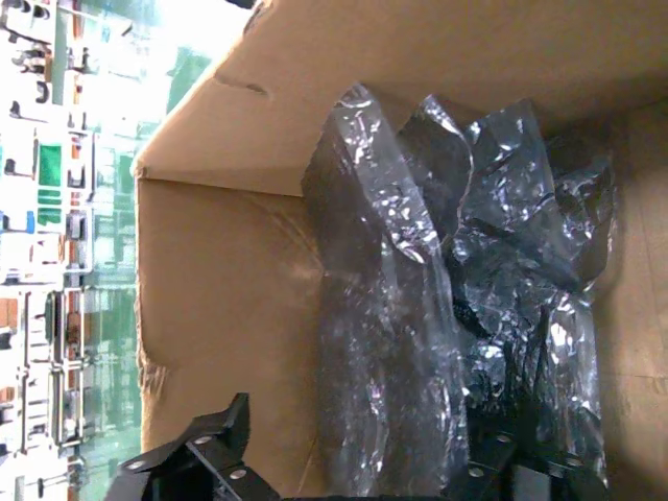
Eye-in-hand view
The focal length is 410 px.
Q: Guess how far the box at pixel x=220, y=303 is from the lens. (in centimeters)
A: It's about 23.1 cm away.
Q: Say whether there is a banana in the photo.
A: No
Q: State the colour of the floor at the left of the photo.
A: The floor is a pale green.
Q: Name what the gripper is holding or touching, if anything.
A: Possibly the dark plastic; contact is unclear
